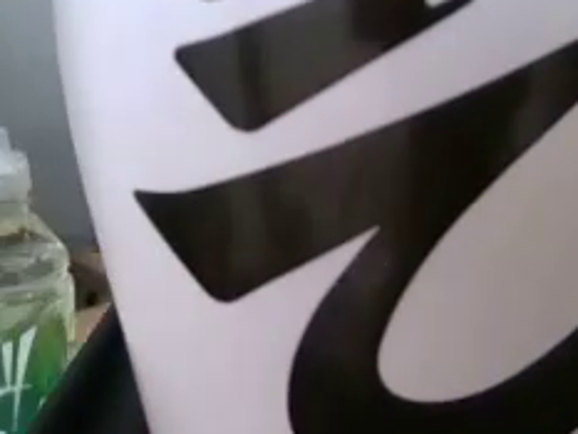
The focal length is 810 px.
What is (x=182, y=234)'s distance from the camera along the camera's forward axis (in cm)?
6.3

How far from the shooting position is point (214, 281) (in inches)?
2.51

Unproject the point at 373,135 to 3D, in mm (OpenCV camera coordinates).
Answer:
(6, -5, 55)

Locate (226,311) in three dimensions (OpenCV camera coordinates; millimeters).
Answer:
(-5, 8, 64)

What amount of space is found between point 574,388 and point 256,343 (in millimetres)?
26

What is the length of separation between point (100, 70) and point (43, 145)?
66.3 centimetres

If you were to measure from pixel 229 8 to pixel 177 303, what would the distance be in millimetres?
25

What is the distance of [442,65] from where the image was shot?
52 mm

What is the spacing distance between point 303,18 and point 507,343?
0.028m

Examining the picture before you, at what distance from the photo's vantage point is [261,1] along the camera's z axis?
5.3 cm

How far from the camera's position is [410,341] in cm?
6.1

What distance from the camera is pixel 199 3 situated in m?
0.055

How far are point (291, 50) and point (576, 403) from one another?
0.118ft

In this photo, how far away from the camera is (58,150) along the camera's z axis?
2.267ft

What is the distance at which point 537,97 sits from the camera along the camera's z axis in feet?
0.174

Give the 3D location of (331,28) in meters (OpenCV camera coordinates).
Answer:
(0.003, -0.012, 0.052)

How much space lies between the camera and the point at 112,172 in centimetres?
6.6

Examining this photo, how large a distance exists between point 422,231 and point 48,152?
2.211 ft
